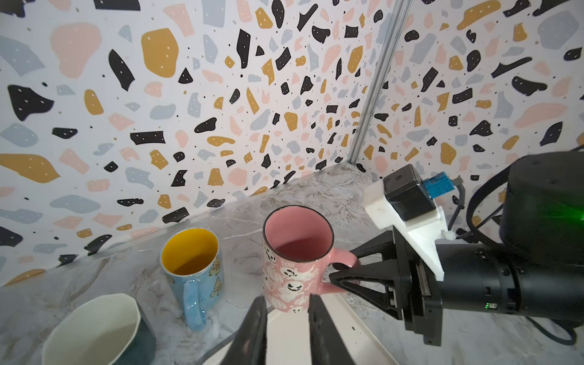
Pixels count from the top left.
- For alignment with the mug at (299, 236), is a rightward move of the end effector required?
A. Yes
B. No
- A
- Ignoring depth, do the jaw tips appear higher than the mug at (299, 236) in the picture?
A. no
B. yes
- A
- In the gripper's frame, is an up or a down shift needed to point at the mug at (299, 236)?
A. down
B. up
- A
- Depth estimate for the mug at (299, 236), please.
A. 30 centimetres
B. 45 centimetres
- A
